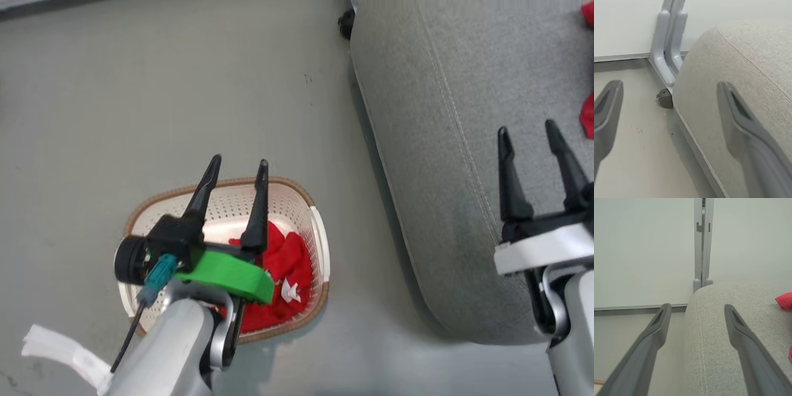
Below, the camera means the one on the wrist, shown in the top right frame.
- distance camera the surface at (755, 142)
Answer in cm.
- 7.7 cm
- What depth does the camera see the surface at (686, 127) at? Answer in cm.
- 54.2 cm
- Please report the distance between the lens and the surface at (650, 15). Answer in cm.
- 67.2 cm
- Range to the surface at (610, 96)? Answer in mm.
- 89 mm
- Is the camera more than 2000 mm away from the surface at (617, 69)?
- no
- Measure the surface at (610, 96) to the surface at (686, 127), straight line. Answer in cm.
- 45.8 cm
